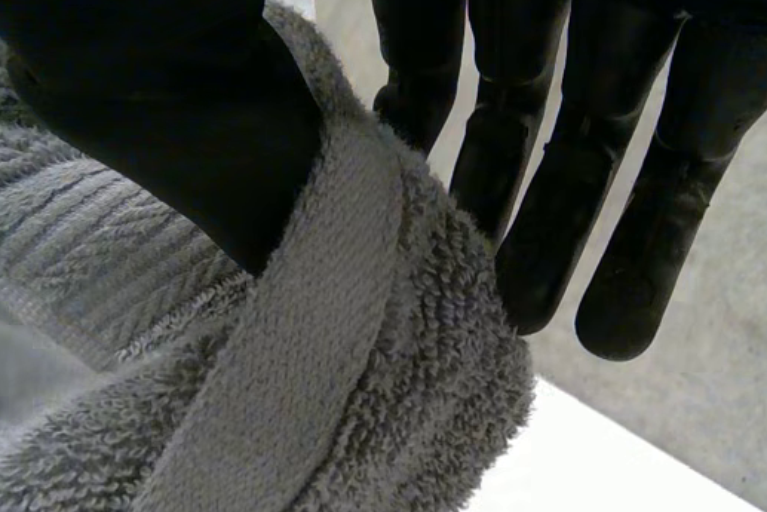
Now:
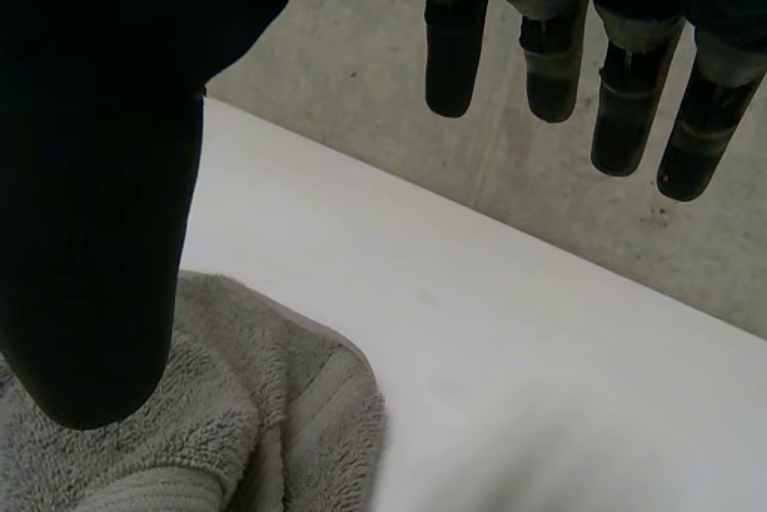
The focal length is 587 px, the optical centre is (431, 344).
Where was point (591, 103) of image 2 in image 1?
hidden
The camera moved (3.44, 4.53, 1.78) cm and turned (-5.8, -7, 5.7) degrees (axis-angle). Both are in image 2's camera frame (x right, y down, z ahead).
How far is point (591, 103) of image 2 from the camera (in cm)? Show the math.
Match in image 1: hidden, so can't triangulate
Depth by eye: about 59.4 cm
